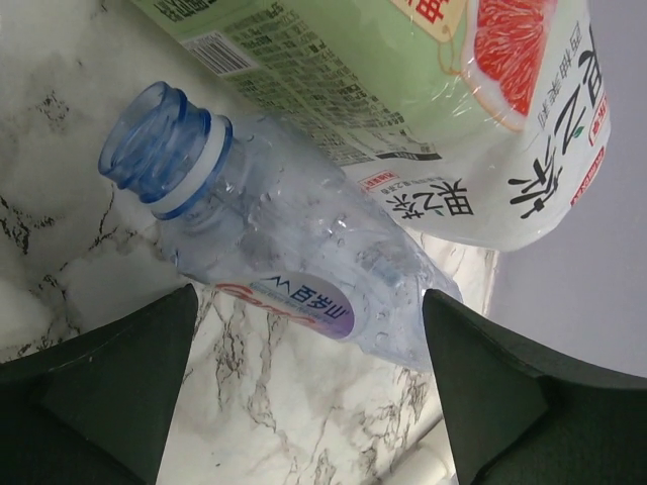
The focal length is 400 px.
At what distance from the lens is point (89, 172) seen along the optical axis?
119 millimetres

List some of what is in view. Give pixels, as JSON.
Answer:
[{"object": "clear bottle", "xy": [303, 263]}]

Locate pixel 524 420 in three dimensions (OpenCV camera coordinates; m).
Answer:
(0.036, 0.032, 0.072)

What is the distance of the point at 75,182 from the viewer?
0.386ft

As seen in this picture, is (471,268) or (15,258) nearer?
(15,258)

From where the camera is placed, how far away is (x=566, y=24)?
109 mm

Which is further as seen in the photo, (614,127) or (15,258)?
(614,127)

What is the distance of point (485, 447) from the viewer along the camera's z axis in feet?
0.30

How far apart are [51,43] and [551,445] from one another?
146 millimetres

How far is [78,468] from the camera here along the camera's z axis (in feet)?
0.26

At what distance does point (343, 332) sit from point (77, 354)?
0.09m

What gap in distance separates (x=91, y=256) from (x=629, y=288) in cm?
30.2

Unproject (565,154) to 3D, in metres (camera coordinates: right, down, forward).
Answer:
(0.083, -0.032, 0.136)

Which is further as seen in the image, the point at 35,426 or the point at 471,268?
the point at 471,268

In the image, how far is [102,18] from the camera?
0.11 meters

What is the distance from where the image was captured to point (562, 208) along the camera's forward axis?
5.90 inches

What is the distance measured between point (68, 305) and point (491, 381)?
5.00 inches

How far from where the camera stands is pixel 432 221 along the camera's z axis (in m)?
0.16
